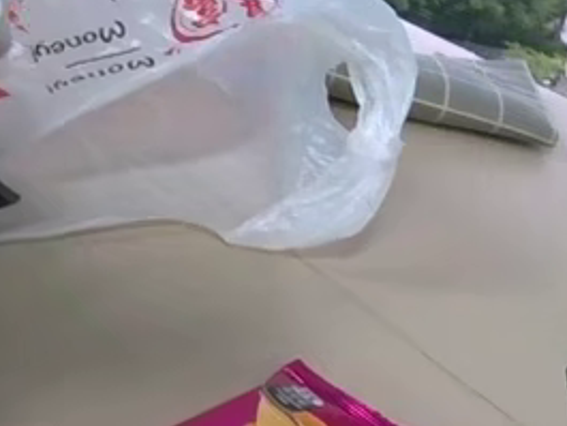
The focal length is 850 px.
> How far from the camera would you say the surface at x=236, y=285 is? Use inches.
Estimated at 14.2 in.
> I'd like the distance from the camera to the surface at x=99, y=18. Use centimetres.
38.2 cm from the camera.
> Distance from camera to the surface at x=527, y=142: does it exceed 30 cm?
yes
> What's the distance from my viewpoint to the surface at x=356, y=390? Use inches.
12.5 in.
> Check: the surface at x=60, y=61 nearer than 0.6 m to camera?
yes
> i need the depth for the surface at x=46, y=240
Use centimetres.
The depth is 35.7 cm.
